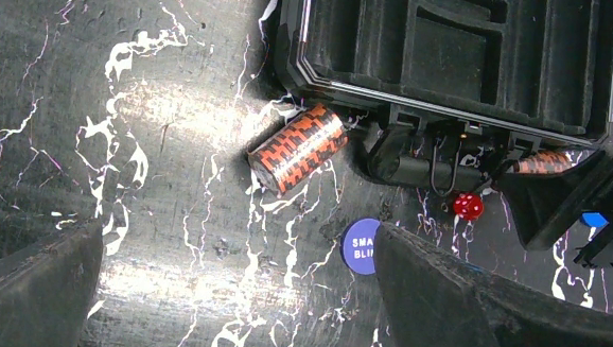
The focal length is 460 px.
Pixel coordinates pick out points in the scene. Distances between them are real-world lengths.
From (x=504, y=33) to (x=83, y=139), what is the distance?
0.365 m

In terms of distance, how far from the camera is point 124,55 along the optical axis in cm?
30.7

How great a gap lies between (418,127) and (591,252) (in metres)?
0.150

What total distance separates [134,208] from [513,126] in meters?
0.307

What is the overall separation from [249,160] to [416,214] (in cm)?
16.7

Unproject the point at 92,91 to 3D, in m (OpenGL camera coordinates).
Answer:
(-0.146, 0.056, -0.297)

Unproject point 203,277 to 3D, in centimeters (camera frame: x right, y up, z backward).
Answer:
(-7.8, -7.8, -33.6)

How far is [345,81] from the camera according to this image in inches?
13.27

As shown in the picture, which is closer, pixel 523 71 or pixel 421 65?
pixel 421 65

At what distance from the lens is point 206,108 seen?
1.097ft

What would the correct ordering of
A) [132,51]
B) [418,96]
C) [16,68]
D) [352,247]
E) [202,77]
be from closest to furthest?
[16,68] < [132,51] < [202,77] < [418,96] < [352,247]

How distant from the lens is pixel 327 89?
0.322 m

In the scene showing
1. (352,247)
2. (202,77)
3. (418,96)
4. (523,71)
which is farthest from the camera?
(523,71)

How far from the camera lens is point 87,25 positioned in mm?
295

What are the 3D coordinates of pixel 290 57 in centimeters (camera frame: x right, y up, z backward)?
(-1.2, 7.9, -31.6)

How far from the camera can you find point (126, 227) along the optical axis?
310 millimetres

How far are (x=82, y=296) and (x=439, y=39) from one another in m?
0.377

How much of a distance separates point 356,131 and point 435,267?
0.293m

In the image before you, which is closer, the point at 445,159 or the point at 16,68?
the point at 16,68

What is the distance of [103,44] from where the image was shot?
0.984ft

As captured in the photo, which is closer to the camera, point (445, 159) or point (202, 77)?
point (202, 77)

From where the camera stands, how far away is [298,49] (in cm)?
30.9

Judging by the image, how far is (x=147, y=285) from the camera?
1.042 feet
